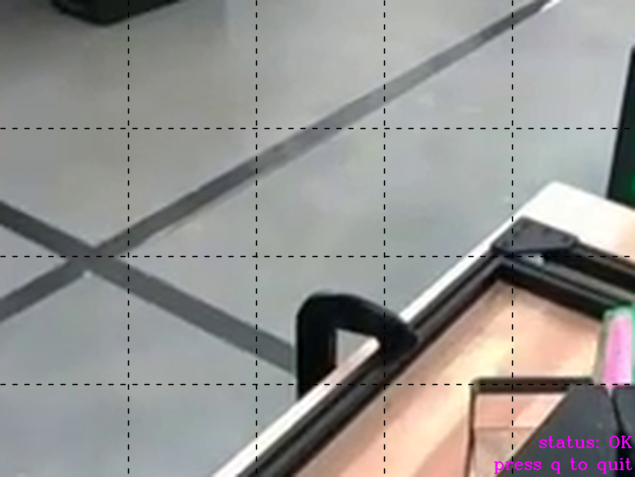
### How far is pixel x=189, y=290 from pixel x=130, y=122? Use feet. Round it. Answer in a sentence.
A straight line from pixel x=189, y=290 to pixel x=130, y=122 would be 3 feet long.

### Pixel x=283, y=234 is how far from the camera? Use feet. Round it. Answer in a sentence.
Pixel x=283, y=234 lies at roughly 9 feet from the camera.

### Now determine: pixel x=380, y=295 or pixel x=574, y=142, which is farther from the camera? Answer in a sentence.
Between pixel x=380, y=295 and pixel x=574, y=142, the object deeper in the scene is pixel x=574, y=142.

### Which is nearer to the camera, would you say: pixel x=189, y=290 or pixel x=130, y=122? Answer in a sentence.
Looking at pixel x=189, y=290 and pixel x=130, y=122, the camera sits closer to pixel x=189, y=290.

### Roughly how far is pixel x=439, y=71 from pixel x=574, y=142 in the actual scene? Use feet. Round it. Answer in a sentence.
Between pixel x=439, y=71 and pixel x=574, y=142, the distance is 2 feet.

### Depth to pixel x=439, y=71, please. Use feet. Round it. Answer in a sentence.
The z-distance from the camera to pixel x=439, y=71 is 11 feet.

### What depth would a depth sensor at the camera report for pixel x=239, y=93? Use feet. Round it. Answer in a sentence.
Pixel x=239, y=93 appears at a camera distance of 11 feet.

